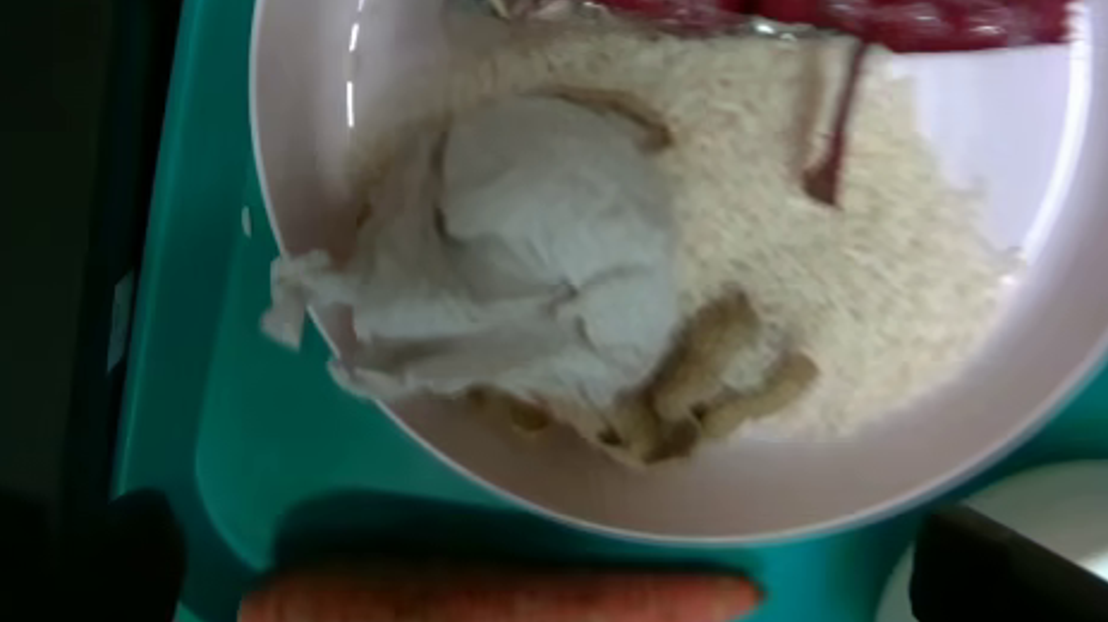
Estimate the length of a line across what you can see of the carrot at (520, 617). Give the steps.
True span ≈ 12.2 cm
Opposite edges: (240, 617), (743, 617)
Span in the image = 743 - 240 = 503 px
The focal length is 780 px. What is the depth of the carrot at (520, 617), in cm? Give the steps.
Distance = focal length * true span / span in the image = 780 * 12.2 / 503 = 18.9 cm
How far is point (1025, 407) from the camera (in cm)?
16.6
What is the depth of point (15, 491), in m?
0.20
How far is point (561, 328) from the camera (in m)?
0.14
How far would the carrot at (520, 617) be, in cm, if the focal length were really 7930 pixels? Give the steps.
Distance = focal length * true span / span in the image = 7930 * 12.2 / 503 = 192.3 cm
